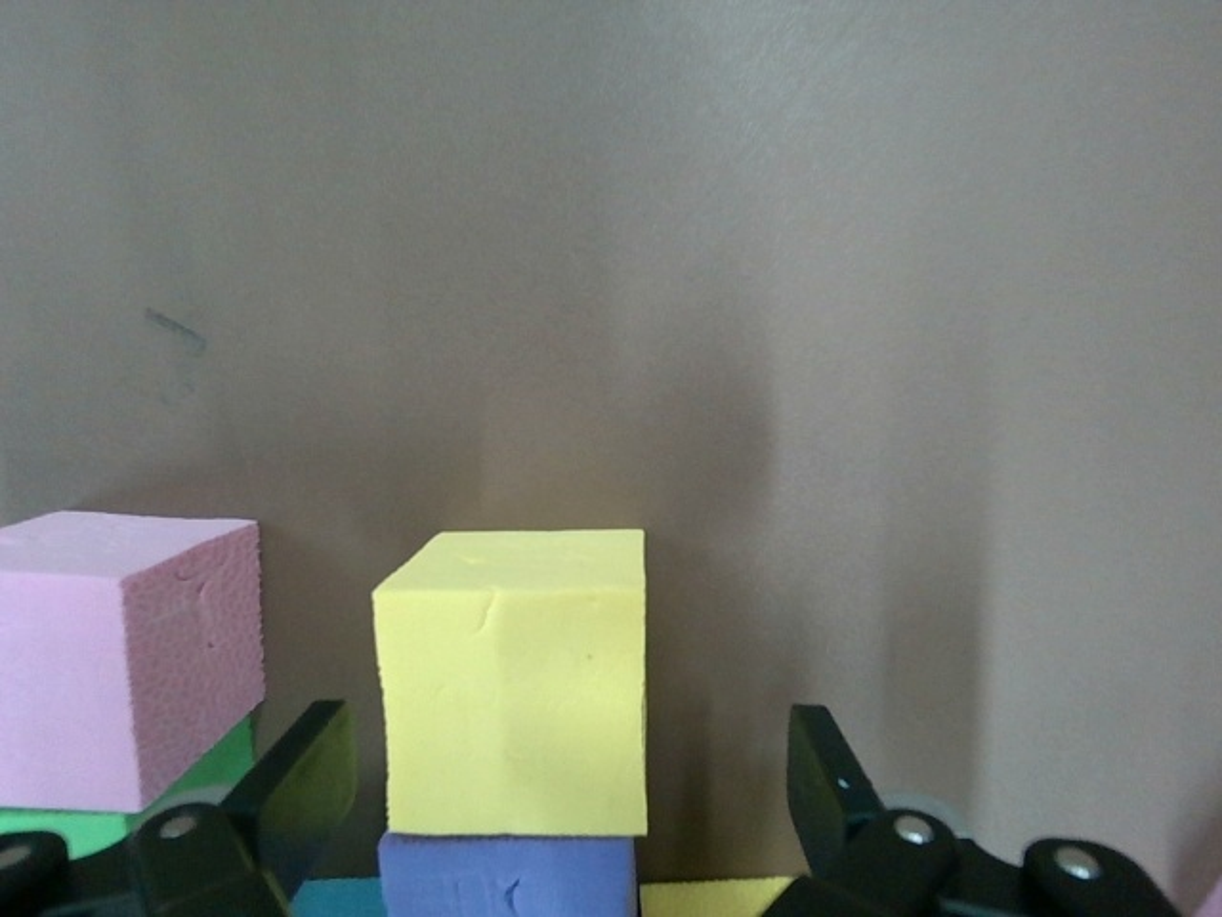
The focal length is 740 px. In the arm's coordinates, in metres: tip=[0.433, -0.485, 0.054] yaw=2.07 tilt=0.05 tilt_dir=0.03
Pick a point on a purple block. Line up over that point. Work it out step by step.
Purple block: at (434, 877)
Going straight down, the gripper lands at: (571, 741)
Gap right in the image: about -0.033 m
Gap up in the image: about -0.034 m
Image right, in the arm's axes = (cos(yaw), sin(yaw)) = (cos(2.07), sin(2.07)) = (-0.479, 0.878)
Image up, in the arm's axes = (-sin(yaw), cos(yaw)) = (-0.878, -0.479)
Move = gap right * image right + gap up * image up = -0.033 * (-0.479, 0.878) + (-0.034) * (-0.878, -0.479) = (0.046, -0.013) m
Goal = tip + move = (0.433, -0.485) + (0.046, -0.013) = (0.479, -0.498) m
Distance to move = sqrt(0.046^2 + (-0.013)^2) = 0.048 m
Already lined up (within 0.02 m)? 0.048 >= 0.02, so no
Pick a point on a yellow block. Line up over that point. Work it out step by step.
Yellow block: at (510, 631)
Going straight down, the gripper lands at: (571, 741)
Gap right in the image: about -0.013 m
Gap up in the image: about 0.026 m
Image right, in the arm's axes = (cos(yaw), sin(yaw)) = (cos(2.07), sin(2.07)) = (-0.479, 0.878)
Image up, in the arm's axes = (-sin(yaw), cos(yaw)) = (-0.878, -0.479)
Move = gap right * image right + gap up * image up = -0.013 * (-0.479, 0.878) + 0.026 * (-0.878, -0.479) = (-0.017, -0.024) m
Goal = tip + move = (0.433, -0.485) + (-0.017, -0.024) = (0.416, -0.509) m
Distance to move = sqrt((-0.017)^2 + (-0.024)^2) = 0.029 m
Already lined up (within 0.02 m)? 0.029 >= 0.02, so no
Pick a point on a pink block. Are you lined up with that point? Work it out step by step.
Pink block: at (128, 612)
Going straight down, the gripper lands at: (571, 741)
Gap right in the image: about -0.104 m
Gap up in the image: about 0.029 m
Image right, in the arm's axes = (cos(yaw), sin(yaw)) = (cos(2.07), sin(2.07)) = (-0.479, 0.878)
Image up, in the arm's axes = (-sin(yaw), cos(yaw)) = (-0.878, -0.479)
Move = gap right * image right + gap up * image up = -0.104 * (-0.479, 0.878) + 0.029 * (-0.878, -0.479) = (0.024, -0.105) m
Goal = tip + move = (0.433, -0.485) + (0.024, -0.105) = (0.457, -0.590) m
Distance to move = sqrt(0.024^2 + (-0.105)^2) = 0.108 m
Lined up (within 0.02 m)? 0.108 >= 0.02, so no
